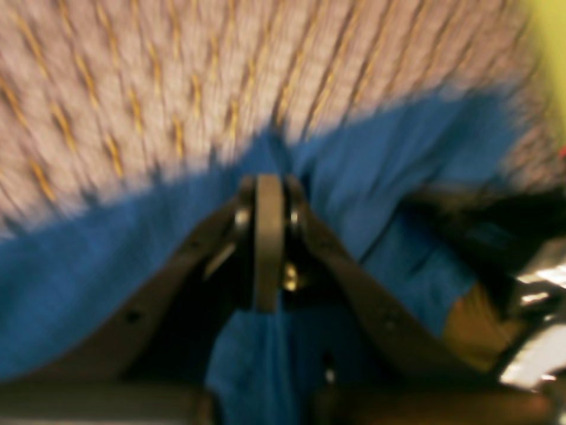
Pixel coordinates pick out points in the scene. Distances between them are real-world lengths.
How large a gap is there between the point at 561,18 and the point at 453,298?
0.34 metres

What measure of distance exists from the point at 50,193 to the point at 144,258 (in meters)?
0.06

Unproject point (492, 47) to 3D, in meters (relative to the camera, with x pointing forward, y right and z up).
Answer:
(0.309, 0.193, 0.153)

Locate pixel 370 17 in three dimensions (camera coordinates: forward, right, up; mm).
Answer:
(250, 66, 149)

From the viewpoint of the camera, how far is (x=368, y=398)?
0.04 m

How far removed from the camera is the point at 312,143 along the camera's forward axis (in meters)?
0.22

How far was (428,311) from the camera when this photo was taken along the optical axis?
23.8 centimetres

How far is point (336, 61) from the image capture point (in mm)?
236

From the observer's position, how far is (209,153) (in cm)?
18.9

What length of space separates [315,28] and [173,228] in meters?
0.17

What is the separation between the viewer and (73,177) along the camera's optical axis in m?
0.15

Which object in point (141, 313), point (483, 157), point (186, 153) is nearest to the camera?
point (141, 313)

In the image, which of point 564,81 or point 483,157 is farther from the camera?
point 564,81

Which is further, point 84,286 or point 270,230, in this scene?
point 84,286

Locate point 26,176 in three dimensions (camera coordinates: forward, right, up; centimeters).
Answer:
(14.5, -12.3, 1.7)

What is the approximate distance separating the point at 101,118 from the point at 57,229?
0.202 ft

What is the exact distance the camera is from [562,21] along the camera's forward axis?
35.7 cm

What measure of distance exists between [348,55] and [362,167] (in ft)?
0.28

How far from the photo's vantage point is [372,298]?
69 mm

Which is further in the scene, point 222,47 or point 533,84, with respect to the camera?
point 533,84

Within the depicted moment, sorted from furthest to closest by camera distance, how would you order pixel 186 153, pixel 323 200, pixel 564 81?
pixel 564 81
pixel 323 200
pixel 186 153

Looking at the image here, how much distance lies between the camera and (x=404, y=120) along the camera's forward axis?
25.7 centimetres

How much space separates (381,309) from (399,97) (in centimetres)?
23.2
